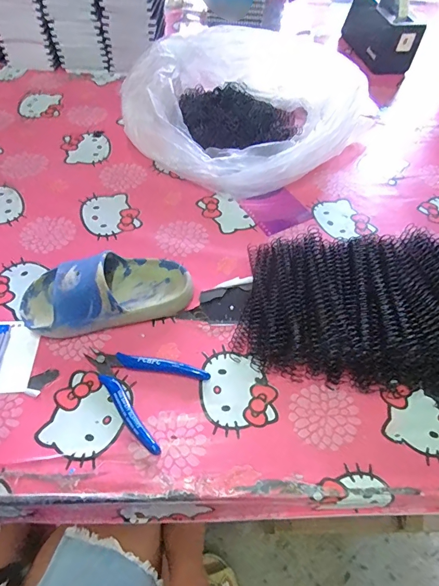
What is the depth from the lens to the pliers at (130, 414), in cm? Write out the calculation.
Opposite edges: (85, 355), (210, 377)
Physical span parallel to the image plane ≈ 12.3 cm
Span in the image = √((210 - 85)² + (377 - 355)²) = 127 px
Focal length ≈ 380 px
Distance from the camera = focal length · physical span / span in the image = 380 · 12.3 / 127 = 36.8 cm
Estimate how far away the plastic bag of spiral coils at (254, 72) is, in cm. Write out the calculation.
Opposite edges: (121, 111), (378, 111)
Physical span parallel to the image plane ≈ 39.5 cm
Span in the image = 378 - 121 = 257 px
Distance from the camera = focal length · physical span / span in the image = 380 · 39.5 / 257 = 58.4 cm
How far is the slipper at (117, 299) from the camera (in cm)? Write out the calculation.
Opposite edges: (20, 309), (190, 274)
Physical span parallel to the image plane ≈ 18.5 cm
Span in the image = √((190 - 20)² + (309 - 274)²) = 174 px
Distance from the camera = focal length · physical span / span in the image = 380 · 18.5 / 174 = 40.4 cm
